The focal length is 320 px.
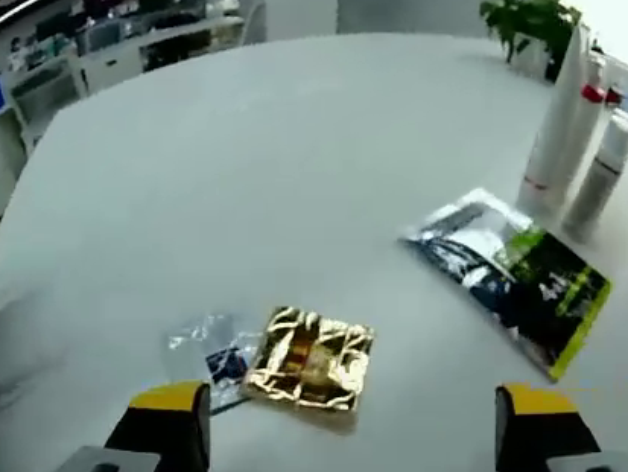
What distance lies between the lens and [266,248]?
0.240 m

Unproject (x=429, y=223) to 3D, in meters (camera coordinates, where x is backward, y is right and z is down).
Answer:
(-0.251, 0.094, -0.011)

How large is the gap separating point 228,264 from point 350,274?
0.089 m

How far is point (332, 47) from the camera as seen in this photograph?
2.621 feet

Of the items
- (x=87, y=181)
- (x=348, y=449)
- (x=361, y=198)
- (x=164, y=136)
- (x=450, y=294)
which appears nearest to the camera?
(x=348, y=449)

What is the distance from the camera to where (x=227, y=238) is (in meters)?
0.251

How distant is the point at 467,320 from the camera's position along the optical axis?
0.185 m

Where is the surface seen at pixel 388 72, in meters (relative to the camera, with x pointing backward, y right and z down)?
(-0.598, 0.146, -0.342)

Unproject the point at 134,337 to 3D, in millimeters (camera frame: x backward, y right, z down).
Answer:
(-187, -124, 66)

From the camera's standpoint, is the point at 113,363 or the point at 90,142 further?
the point at 90,142

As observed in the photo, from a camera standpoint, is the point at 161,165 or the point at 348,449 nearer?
the point at 348,449

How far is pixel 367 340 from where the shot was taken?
0.181 meters

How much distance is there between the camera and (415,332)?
0.183 metres

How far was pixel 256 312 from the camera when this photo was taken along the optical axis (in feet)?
0.655

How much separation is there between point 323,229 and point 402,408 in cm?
14.8

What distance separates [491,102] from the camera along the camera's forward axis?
1.607 feet

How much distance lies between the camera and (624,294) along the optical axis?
0.585ft

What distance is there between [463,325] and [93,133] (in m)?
0.626

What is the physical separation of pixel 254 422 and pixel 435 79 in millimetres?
656

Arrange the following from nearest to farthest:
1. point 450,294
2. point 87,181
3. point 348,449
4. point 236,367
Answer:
point 348,449, point 236,367, point 450,294, point 87,181

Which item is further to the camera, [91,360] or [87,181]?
[87,181]

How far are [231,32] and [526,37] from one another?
292.1 centimetres

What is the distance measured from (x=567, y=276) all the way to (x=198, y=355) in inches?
10.85
